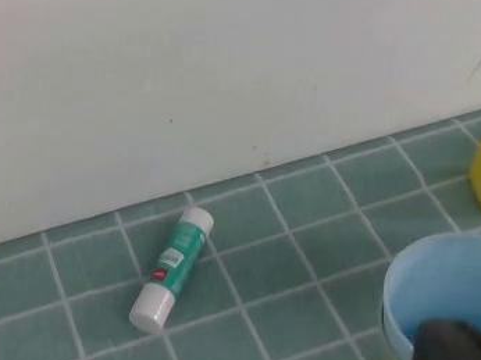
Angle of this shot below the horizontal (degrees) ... 49 deg
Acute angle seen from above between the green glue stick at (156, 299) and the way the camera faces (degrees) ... 21 deg
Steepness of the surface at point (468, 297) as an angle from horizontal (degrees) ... 65 deg
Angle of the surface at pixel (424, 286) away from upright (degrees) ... 25 deg
